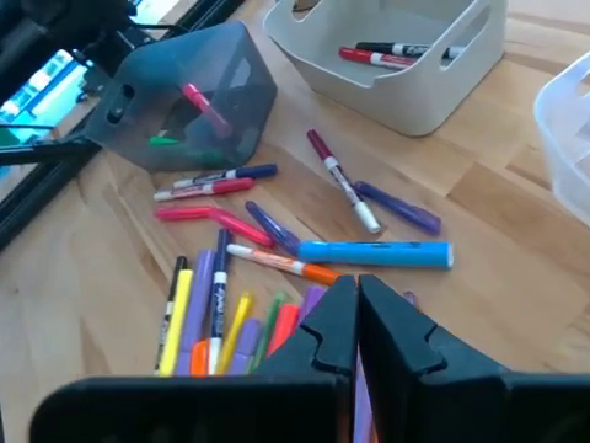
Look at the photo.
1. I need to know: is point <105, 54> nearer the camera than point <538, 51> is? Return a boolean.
false
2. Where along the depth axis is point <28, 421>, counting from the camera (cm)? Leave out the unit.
41.0
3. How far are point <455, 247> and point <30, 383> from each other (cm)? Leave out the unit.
44.9
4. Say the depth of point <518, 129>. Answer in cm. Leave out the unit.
29.6
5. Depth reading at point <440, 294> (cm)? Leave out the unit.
27.0
